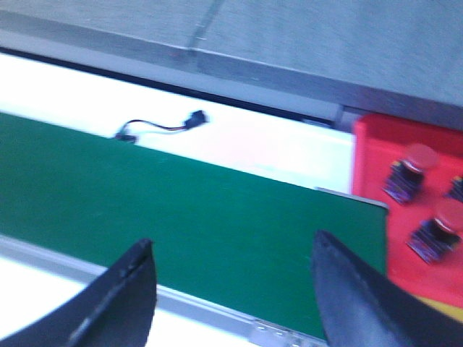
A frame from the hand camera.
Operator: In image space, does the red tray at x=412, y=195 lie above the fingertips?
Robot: Yes.
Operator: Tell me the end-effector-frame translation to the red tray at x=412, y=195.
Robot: Right 22.5 cm, then down 12.3 cm, then forward 31.2 cm.
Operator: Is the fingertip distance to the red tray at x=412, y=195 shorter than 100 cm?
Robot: Yes.
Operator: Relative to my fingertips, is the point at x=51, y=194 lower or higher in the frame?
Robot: Higher.
